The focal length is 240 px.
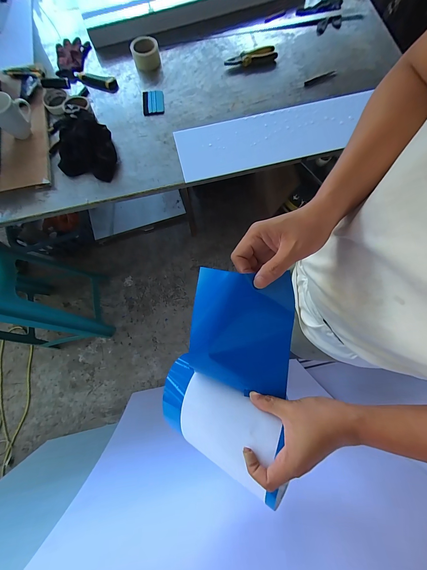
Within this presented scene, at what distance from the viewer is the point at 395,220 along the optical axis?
0.249 meters

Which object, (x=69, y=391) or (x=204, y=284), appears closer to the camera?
(x=204, y=284)

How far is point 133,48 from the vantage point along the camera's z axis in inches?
32.74

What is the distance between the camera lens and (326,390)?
3.153ft

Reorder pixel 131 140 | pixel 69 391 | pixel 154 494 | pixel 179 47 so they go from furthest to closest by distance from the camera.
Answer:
pixel 69 391 → pixel 179 47 → pixel 131 140 → pixel 154 494

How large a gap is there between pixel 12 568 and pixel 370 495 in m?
0.817

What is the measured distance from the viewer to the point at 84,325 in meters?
1.085

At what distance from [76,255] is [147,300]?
479 millimetres

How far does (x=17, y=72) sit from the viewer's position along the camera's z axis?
2.675 feet

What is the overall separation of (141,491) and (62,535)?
201 millimetres

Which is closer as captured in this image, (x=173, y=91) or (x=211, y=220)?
(x=173, y=91)

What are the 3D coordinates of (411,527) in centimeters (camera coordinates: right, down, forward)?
(36.9, 45.0, 44.2)

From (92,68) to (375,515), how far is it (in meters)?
1.520

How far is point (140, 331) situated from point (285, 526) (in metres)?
1.053

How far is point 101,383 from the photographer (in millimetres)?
1288

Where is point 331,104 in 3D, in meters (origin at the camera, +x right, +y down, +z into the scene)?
(0.400, -0.608, 0.803)

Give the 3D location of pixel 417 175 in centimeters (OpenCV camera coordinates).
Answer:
(19.3, -10.4, 22.5)

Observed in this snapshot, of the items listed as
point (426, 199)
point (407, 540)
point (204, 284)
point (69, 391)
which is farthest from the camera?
point (69, 391)

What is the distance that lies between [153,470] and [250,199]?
1.386 m

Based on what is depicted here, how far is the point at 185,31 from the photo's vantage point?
3.095 feet

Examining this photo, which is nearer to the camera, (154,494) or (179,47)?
(154,494)

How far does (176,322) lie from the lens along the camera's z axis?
53.92 inches

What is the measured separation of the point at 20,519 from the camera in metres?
0.701
